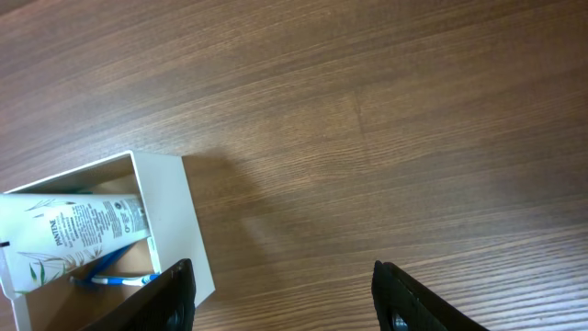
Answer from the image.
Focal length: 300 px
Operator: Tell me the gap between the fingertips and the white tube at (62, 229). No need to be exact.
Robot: 0.24 meters.
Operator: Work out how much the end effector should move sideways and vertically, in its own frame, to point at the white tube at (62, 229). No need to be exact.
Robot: 0.19 meters left, 0.08 meters down.
